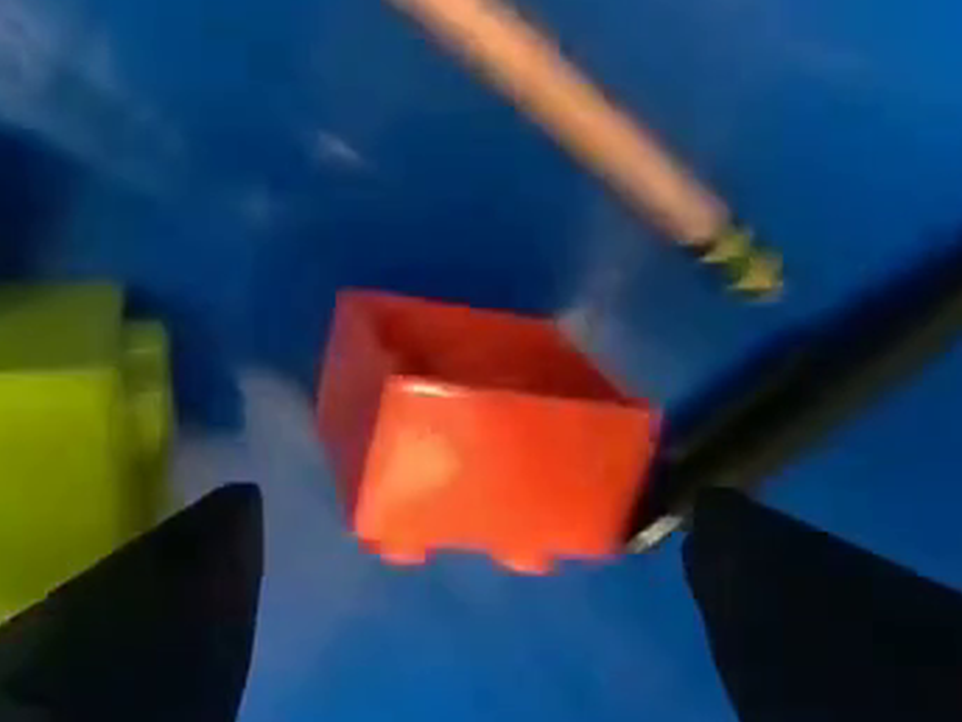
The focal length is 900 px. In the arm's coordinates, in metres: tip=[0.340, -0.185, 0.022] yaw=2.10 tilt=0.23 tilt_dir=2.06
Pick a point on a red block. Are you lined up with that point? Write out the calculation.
Red block: at (487, 443)
Where the gripper would land: (484, 518)
Offset right in the picture: about -0.003 m
Offset up in the picture: about 0.015 m
Picture right, in the arm's axes = (cos(yaw), sin(yaw)) = (cos(2.10), sin(2.10)) = (-0.505, 0.863)
Picture up, in the arm's axes = (-sin(yaw), cos(yaw)) = (-0.863, -0.505)
Move = offset right * picture right + offset up * picture up = -0.003 * (-0.505, 0.863) + 0.015 * (-0.863, -0.505) = (-0.011, -0.010) m
New position = tip + move = (0.340, -0.185) + (-0.011, -0.010) = (0.329, -0.195) m
Length of the move = sqrt((-0.011)^2 + (-0.010)^2) = 0.015 m
Lined up (within 0.02 m)? 0.015 < 0.02, so yes
